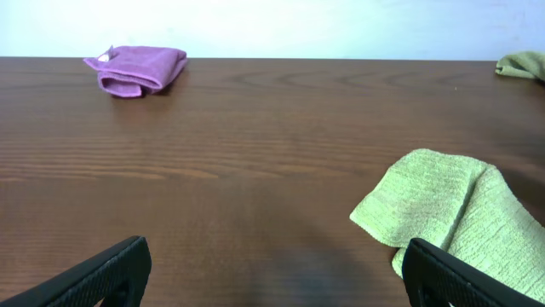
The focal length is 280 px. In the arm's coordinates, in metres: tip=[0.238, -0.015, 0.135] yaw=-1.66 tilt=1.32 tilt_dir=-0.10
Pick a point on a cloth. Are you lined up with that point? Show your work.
Cloth: at (133, 68)
Spot straight below the gripper: below the image
Offset right in the image ≈ -0.222 m
Offset up in the image ≈ 0.367 m
Image right, in the arm's axes = (cos(yaw), sin(yaw)) = (cos(-1.66), sin(-1.66)) = (-0.089, -0.996)
Image up, in the arm's axes = (-sin(yaw), cos(yaw)) = (0.996, -0.089)
Move = offset right × image right + offset up × image up = -0.222 × (-0.089, -0.996) + 0.367 × (0.996, -0.089) = (0.385, 0.188) m
Goal = tip + move = (0.238, -0.015) + (0.385, 0.188) = (0.623, 0.173) m
Length of the move = √(0.385² + 0.188²) = 0.428 m
Lined up (within 0.02 m)? 0.428 ≥ 0.02, so no
